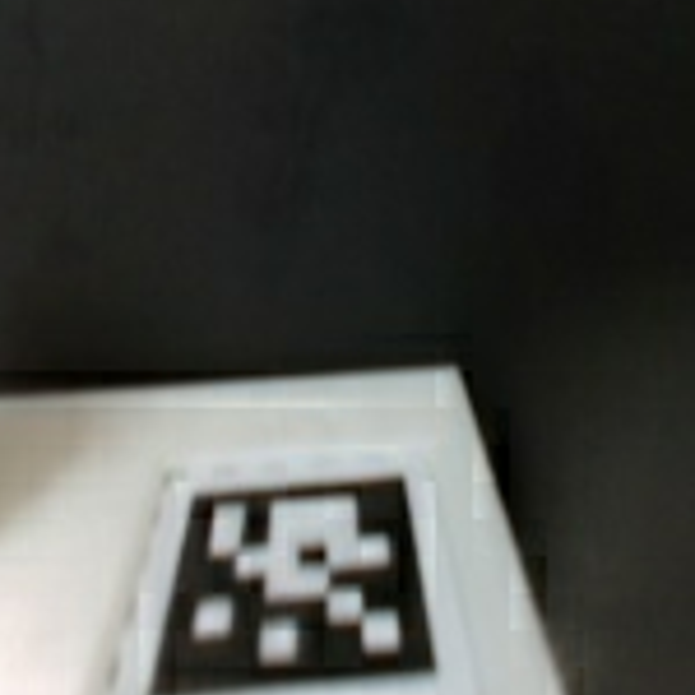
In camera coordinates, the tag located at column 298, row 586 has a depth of 57 millimeters.
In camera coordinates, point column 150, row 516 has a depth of 66 millimeters.
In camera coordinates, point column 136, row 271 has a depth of 86 millimeters.
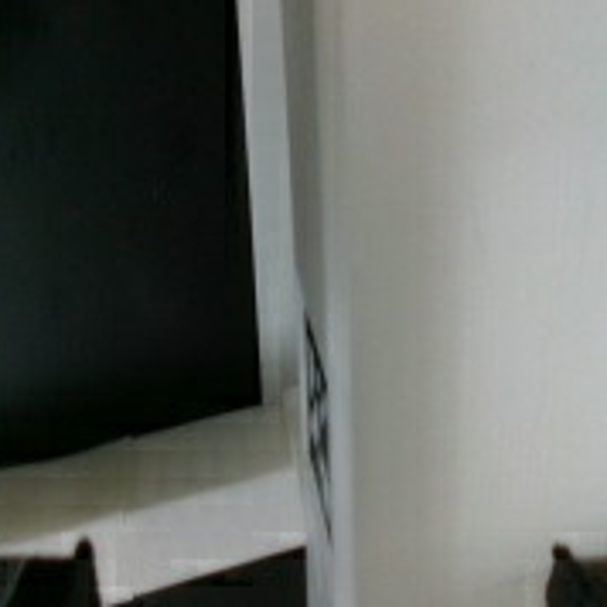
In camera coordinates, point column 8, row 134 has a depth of 179 millimeters.
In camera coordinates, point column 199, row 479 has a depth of 196 millimeters.
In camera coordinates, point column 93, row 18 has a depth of 178 millimeters.
